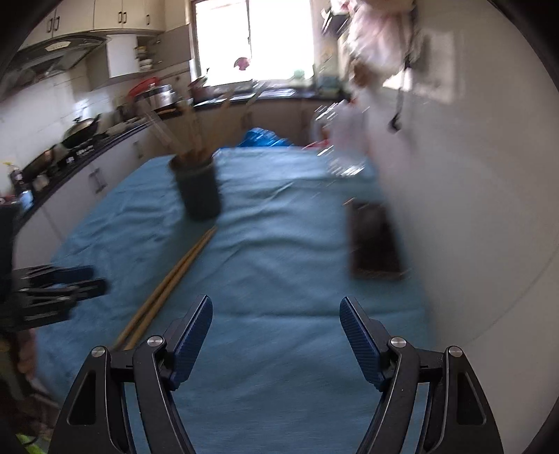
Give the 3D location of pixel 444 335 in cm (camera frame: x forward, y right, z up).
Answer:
(29.3, 33.1, -18.4)

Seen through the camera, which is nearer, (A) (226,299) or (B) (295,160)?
(A) (226,299)

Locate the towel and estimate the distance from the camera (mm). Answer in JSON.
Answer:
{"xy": [280, 244], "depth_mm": 295}

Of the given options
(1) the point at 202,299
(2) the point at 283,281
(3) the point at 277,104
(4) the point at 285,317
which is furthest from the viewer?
(3) the point at 277,104

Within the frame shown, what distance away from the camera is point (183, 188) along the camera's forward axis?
11.67 inches

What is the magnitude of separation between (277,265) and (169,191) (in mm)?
327

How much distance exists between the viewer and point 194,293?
0.795 feet

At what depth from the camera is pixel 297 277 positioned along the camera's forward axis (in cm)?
25.5

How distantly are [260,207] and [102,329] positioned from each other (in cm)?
31.5

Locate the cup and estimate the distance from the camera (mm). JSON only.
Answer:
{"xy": [199, 189], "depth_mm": 306}

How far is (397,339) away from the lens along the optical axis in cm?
7.0

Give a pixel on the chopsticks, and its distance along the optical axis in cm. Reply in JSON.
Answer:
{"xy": [175, 276], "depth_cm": 25.7}

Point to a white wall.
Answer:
[472,210]

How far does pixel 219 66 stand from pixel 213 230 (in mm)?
2082

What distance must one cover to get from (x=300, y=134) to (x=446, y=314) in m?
1.37

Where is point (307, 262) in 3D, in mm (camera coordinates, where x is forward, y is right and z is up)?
(271, 40, -28)

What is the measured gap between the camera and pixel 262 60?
142.9cm

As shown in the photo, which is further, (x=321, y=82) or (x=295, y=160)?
(x=321, y=82)

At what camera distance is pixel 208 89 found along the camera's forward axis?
4.868 feet

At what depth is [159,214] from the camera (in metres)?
0.37

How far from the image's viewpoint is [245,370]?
0.572 feet
